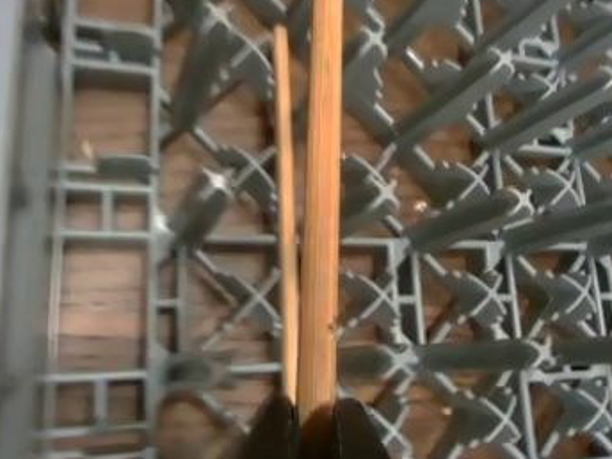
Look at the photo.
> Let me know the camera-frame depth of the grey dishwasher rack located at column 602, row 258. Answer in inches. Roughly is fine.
Around 12 inches.
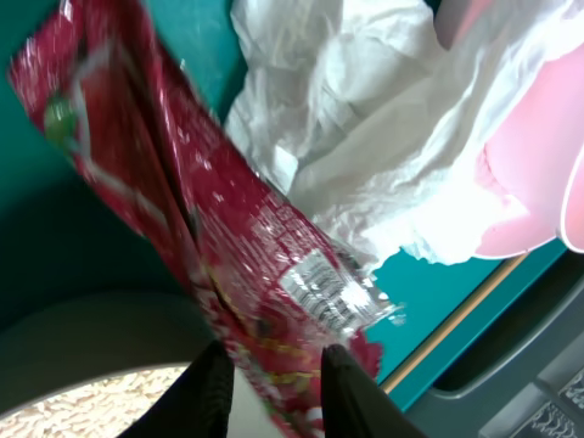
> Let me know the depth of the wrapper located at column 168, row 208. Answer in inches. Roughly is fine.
Around 3 inches.
